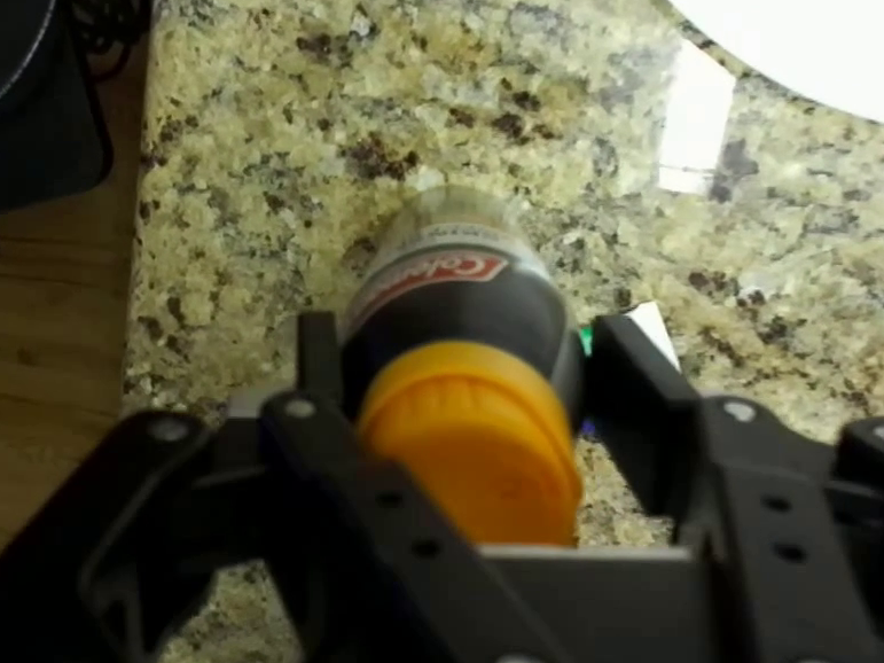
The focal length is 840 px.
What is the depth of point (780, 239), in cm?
28.3
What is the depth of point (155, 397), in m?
0.33
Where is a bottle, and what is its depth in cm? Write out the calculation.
Location: (460, 338)
Endpoints: (343, 364), (582, 366)
Apparent size = √((582 − 343)² + (366 − 364)²) = 239 px
Physical size ≈ 4.3 cm
Distance = focal length × physical size / apparent size = 840 × 4.3 / 239 = 15.1 cm
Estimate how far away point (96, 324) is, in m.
1.22
